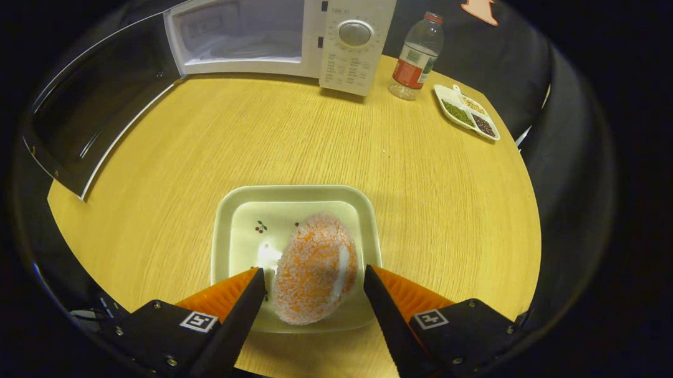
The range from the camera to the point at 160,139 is 198 mm.
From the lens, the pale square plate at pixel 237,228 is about 167 mm away.
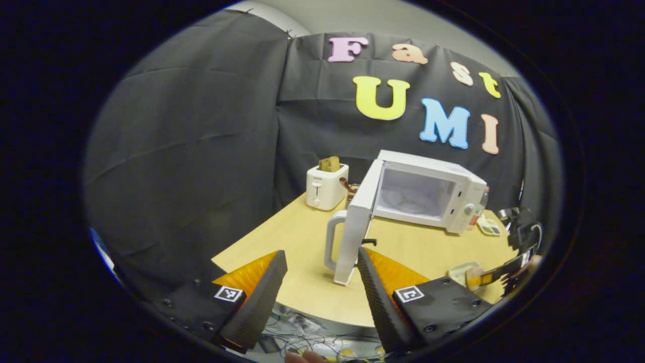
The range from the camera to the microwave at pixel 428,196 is 650 mm.
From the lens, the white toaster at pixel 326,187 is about 616 mm away.
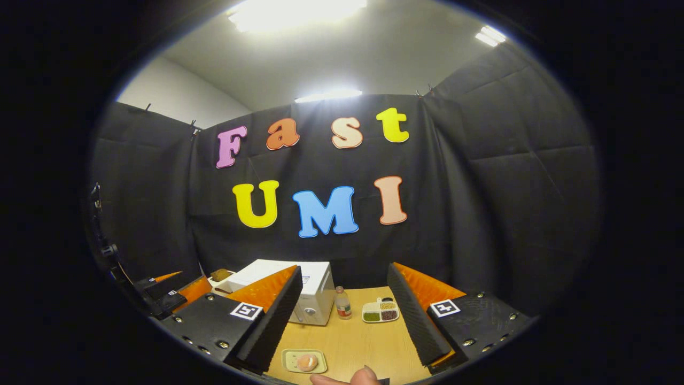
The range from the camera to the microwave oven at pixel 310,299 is 475 mm.
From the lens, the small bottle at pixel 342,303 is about 526 mm away.
